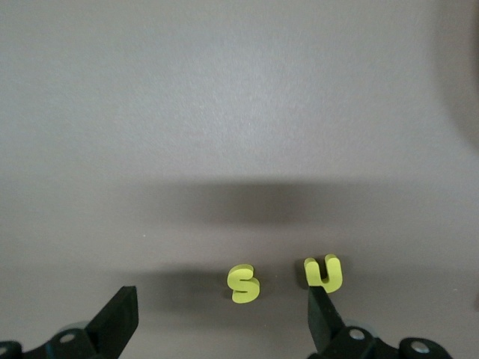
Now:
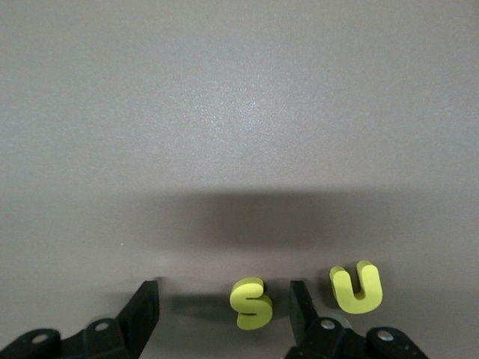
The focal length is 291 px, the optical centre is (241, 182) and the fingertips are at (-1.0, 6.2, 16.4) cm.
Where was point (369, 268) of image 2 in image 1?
[333, 260]
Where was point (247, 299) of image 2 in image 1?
[241, 280]
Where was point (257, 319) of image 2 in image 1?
[247, 296]
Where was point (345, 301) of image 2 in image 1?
[314, 284]
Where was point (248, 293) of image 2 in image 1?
[241, 276]
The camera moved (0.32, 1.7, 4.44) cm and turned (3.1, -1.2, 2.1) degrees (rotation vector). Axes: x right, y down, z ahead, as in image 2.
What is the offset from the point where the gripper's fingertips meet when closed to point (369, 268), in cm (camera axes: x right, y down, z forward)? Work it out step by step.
Same point in image 1: (333, 260)
Lens distortion: small
With the camera's turn undone = (333, 260) rotated by (-3.1, 1.2, -2.1) degrees = (344, 274)
Disparity in x = 344 − 369 = -25 px
Pixels from centre = 344 − 241 = 103 px
Depth = (focal length × move right − pixels from centre × move ahead) / disparity = (291 × 0.32 − 103 × 4.44) / (-25) = (93.12 − 457.32) / (-25) = -364.2 / (-25) = 14.6 cm
Right of the camera = (x − centre x) × depth / focal length = (369 − 241) × 14.6 / 291 = 6.4 cm
Down from the camera = (y − centre y) × depth / focal length = (268 − 182) × 14.6 / 291 = 4.3 cm
Offset = (right, down, depth) − fingertips = (6.4, 4.3, 14.6) − (-1.0, 6.2, 16.4) = (7.4, -1.9, -1.8) cm
Is that point where the fingertips would close? no
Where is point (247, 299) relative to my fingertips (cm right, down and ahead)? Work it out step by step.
Same point in image 1: (241, 280)
Lens distortion: small
With the camera's turn undone = (241, 280) rotated by (-3.1, 1.2, -2.1) degrees = (251, 298)
Disparity in x = 251 − 247 = 4 px, too small to triangulate
Estimated depth ≈ 15.0 cm
Right of the camera = (x − centre x) × depth / focal length = (247 − 241) × 15.0 / 291 = 0.3 cm
Down from the camera = (y − centre y) × depth / focal length = (299 − 182) × 15.0 / 291 = 6.0 cm
Offset = (right, down, depth) − fingertips = (0.3, 6.0, 15.0) − (-1.0, 6.2, 16.4) = (1.3, -0.2, -1.4) cm
Is that point where the fingertips would close? yes
